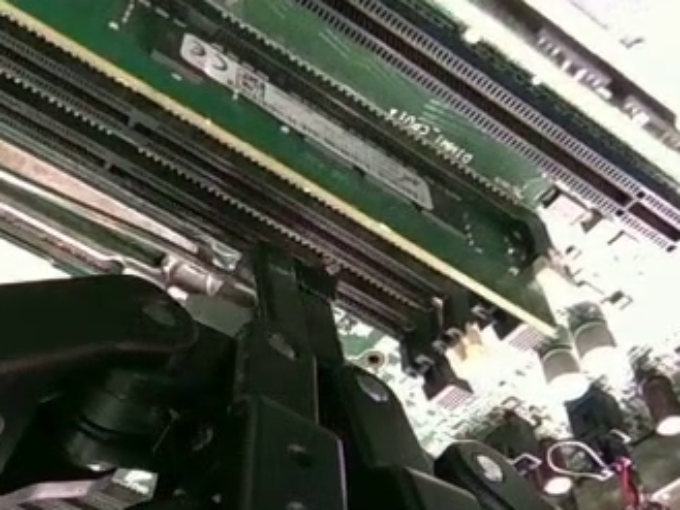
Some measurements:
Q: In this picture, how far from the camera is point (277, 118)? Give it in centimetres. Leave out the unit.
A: 12.6
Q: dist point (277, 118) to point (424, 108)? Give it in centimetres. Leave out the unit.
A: 3.5
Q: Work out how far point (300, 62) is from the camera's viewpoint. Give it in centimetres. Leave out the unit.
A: 14.4
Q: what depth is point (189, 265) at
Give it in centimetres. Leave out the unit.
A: 16.7
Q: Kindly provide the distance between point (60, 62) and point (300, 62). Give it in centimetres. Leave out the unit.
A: 4.1
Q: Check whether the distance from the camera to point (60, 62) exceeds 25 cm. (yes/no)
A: No
